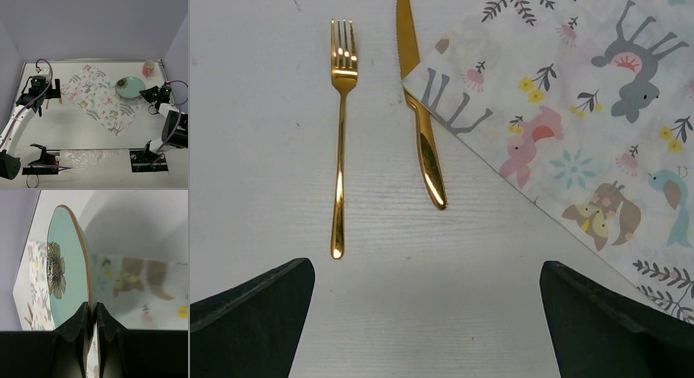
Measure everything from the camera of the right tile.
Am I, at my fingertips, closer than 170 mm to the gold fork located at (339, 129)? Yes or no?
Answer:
No
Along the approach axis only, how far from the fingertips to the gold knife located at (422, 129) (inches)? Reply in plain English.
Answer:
Along where the gripper points, the separation between its tips and the gold knife located at (422, 129) is 8.0 in.
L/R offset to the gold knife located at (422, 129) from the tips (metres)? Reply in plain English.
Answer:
Taken left-right from the claw, the gold knife located at (422, 129) is located 0.013 m left.
